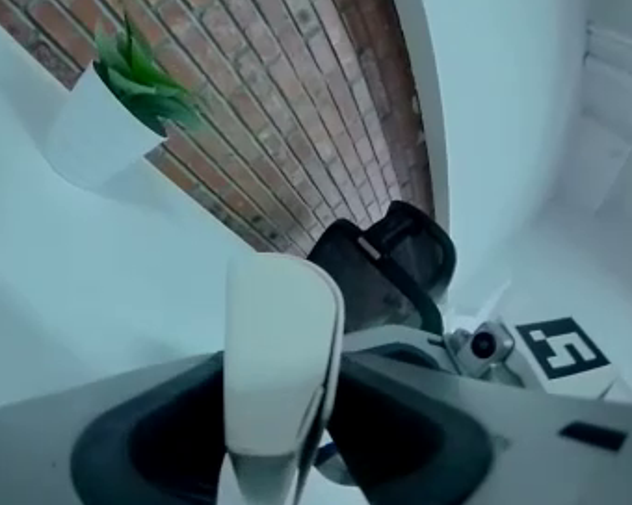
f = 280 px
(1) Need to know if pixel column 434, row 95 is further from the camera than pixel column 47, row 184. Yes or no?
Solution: yes
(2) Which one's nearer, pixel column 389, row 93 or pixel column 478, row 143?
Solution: pixel column 389, row 93
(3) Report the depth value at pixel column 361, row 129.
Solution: approximately 83.6 cm
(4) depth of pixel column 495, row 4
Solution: approximately 58.6 cm
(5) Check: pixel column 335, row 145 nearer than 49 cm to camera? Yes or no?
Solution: no
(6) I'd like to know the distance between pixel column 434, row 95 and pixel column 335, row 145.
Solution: approximately 33.8 cm
